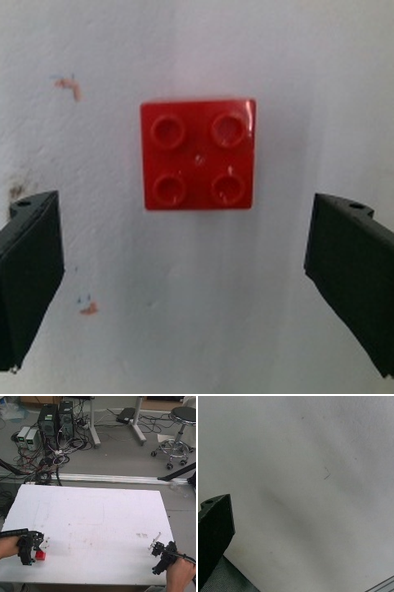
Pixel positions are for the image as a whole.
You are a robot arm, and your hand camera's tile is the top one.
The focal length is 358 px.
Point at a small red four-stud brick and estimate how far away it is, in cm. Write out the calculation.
Position in the image: (197, 153)
Opposite edges: (143, 154), (253, 154)
Apparent size = 253 − 143 = 110 px
Actual size ≈ 3.0 cm
Distance = focal length × actual size / apparent size = 358 × 3.0 / 110 = 9.8 cm
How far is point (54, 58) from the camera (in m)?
0.135
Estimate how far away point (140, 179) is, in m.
0.145
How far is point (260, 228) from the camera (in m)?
0.147
